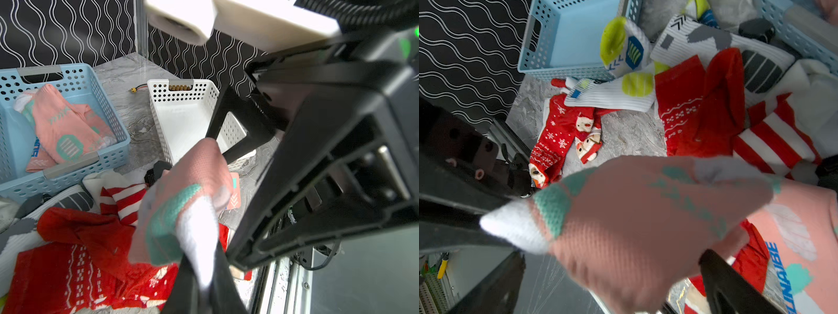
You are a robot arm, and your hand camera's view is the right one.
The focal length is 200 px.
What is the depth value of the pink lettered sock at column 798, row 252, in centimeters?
about 22.6 centimeters
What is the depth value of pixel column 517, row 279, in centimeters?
about 8.9 centimeters
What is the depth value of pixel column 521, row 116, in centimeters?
about 58.2 centimeters
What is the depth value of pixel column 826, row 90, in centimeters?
about 25.3 centimeters
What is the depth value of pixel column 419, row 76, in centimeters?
about 46.3 centimeters
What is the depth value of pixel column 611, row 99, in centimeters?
about 36.5 centimeters
